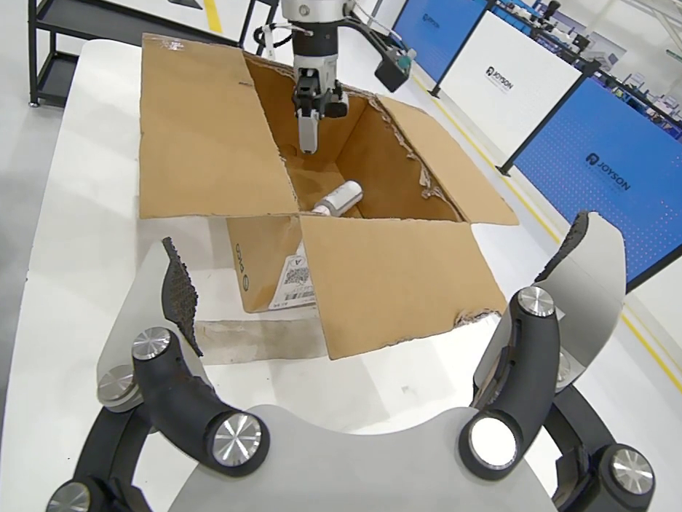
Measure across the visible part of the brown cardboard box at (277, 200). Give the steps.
Real size ≈ 34.4 cm
Edges: (140, 156), (488, 269)
Size in pixels = √((488 - 140)² + (269 - 156)²) = 366 px
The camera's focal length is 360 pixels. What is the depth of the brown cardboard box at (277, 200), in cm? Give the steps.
Depth = focal length · real size / size in pixels = 360 · 34.4 / 366 = 33.8 cm
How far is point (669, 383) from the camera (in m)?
2.077
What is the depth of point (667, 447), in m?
1.653
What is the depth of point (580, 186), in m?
2.873
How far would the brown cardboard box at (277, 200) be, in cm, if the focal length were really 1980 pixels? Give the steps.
Depth = focal length · real size / size in pixels = 1980 · 34.4 / 366 = 186.1 cm
